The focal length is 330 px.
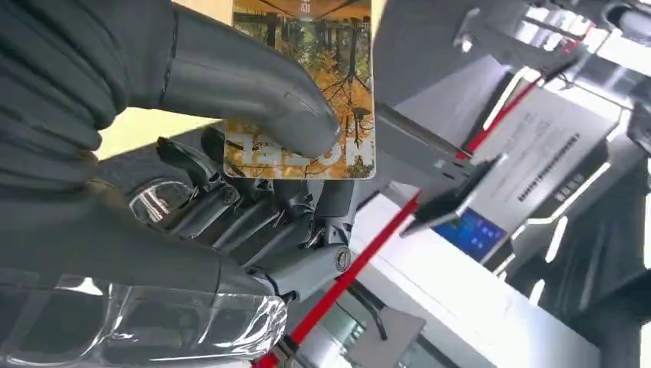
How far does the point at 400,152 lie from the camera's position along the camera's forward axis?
53.87 inches

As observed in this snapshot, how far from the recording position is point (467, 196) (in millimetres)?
1140

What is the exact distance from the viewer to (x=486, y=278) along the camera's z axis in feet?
10.406

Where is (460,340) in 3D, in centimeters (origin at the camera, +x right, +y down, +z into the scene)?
(112.6, 129.1, 277.0)

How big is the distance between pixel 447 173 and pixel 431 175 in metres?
0.065

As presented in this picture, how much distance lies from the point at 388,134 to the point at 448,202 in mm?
429

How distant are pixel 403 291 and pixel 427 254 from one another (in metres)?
0.515

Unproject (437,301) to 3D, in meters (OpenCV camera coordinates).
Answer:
(0.996, 1.028, 2.949)

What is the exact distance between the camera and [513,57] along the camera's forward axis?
113.43 inches

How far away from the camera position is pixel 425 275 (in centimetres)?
311.9

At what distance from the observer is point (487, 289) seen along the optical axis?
121.75 inches

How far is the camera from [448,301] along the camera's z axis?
9.722ft

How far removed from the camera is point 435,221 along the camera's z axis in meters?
1.147

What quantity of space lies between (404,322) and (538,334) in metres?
2.279

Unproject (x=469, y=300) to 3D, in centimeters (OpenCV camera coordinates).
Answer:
(129.6, 103.6, 298.7)

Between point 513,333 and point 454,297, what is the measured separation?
53.7 cm

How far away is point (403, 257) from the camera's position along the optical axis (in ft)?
10.614

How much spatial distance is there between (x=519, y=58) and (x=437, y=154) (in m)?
2.151
